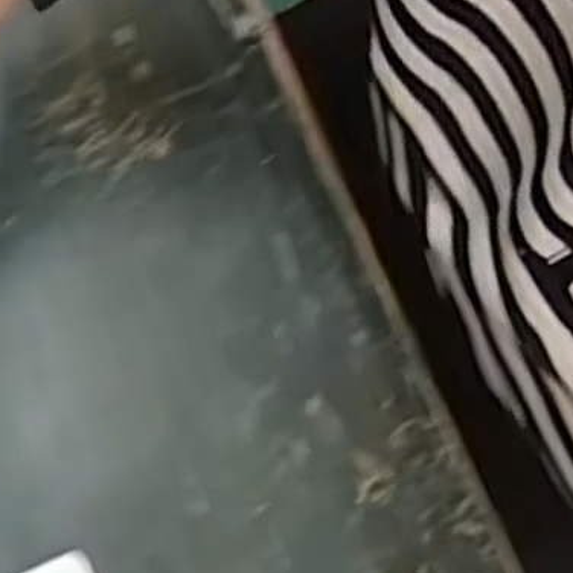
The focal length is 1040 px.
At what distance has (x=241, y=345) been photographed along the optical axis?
0.42 metres

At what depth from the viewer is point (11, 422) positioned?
1.294 ft

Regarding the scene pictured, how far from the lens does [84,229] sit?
422 mm

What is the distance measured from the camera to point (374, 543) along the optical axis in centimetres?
40.6

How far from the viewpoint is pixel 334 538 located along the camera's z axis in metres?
0.40

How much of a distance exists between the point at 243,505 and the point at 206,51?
19.7 centimetres

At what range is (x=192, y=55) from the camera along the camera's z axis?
45.9cm

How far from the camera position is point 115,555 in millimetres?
386

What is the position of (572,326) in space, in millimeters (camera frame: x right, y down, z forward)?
(81, 12, 309)

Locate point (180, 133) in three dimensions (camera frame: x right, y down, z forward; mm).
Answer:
(-45, -65, 445)

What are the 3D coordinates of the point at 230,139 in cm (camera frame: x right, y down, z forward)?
(-2.4, -6.2, 44.6)

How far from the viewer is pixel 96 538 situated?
1.263 ft

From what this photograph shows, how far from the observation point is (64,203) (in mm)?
425

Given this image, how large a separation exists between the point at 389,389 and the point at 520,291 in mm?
118

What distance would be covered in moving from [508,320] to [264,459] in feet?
0.41
